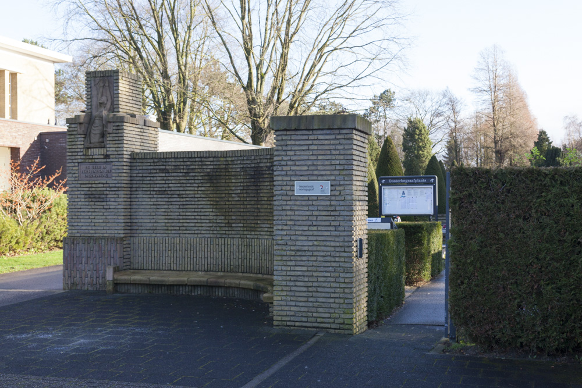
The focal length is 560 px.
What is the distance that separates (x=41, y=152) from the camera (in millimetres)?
26156

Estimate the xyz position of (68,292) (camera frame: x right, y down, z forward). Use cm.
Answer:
(-443, 197, 1122)

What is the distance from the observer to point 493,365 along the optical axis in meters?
6.16

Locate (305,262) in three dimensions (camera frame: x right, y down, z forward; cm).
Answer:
(21, 95, 780)

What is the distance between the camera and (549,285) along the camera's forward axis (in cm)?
622

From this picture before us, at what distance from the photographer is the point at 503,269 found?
639cm

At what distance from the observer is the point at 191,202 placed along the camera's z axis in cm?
1122

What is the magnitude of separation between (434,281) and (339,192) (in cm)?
677

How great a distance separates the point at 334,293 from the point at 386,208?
6.78 meters

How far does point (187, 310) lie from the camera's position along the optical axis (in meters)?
9.34

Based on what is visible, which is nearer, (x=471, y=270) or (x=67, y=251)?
(x=471, y=270)

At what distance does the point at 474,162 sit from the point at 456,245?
48591 millimetres

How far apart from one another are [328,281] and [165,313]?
3013 mm

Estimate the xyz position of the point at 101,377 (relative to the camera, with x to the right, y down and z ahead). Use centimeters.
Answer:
(-194, 188, 576)

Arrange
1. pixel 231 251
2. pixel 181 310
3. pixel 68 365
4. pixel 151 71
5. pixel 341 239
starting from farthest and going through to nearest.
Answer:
pixel 151 71 → pixel 231 251 → pixel 181 310 → pixel 341 239 → pixel 68 365

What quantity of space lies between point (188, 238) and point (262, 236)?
1.65 metres

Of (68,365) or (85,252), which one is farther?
(85,252)

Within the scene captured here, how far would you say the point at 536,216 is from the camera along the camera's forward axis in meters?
6.30

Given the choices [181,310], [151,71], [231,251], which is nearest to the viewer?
[181,310]

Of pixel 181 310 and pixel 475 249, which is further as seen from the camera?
pixel 181 310

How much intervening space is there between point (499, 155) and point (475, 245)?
42581 millimetres

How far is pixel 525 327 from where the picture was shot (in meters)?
6.32

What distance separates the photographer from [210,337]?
745 cm
